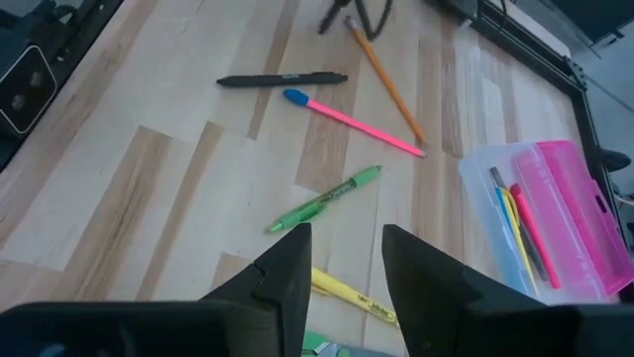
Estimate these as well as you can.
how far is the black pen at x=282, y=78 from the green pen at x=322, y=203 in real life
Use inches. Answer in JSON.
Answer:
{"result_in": 5.0}
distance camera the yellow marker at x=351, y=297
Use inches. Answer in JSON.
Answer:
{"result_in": 10.5}
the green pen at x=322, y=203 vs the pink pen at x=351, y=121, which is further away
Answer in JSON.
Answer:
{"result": "pink pen"}
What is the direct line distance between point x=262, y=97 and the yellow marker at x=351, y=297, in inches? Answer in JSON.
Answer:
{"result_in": 7.7}
